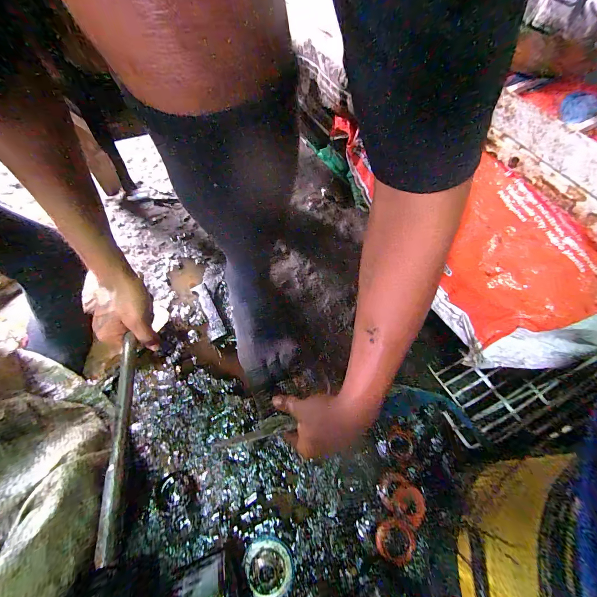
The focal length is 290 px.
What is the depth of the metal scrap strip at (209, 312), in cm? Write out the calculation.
Edges: (197, 285), (218, 338)
Real size ~ 10.5 cm
Size in the image = sqrt((218 - 197)**2 + (338 - 285)**2) = 57 px
Depth = focal length * real size / size in the image = 290 * 10.5 / 57 = 53.4 cm
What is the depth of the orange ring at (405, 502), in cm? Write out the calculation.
Edges: (397, 489), (423, 521)
Real size ~ 5.8 cm
Size in the image = sqrt((423 - 397)**2 + (521 - 489)**2) = 41 px
Depth = focal length * real size / size in the image = 290 * 5.8 / 41 = 41.0 cm
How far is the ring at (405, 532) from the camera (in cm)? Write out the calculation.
Edges: (397, 518), (397, 565)
Real size ~ 6.3 cm
Size in the image = 565 - 518 = 47 px
Depth = focal length * real size / size in the image = 290 * 6.3 / 47 = 38.9 cm
